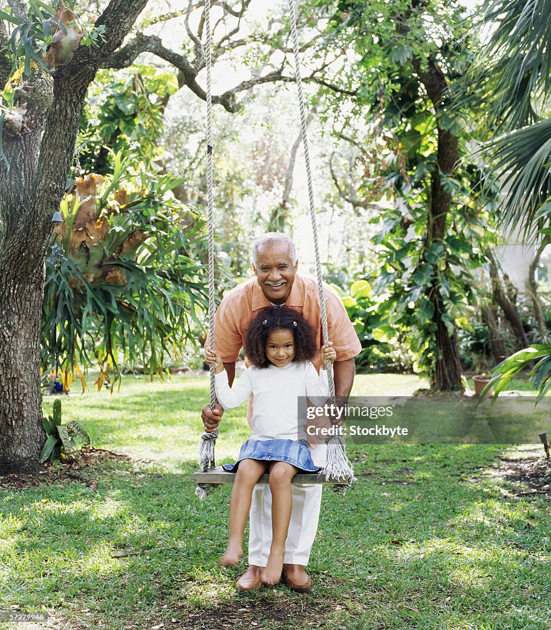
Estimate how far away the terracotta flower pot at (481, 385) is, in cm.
875.0
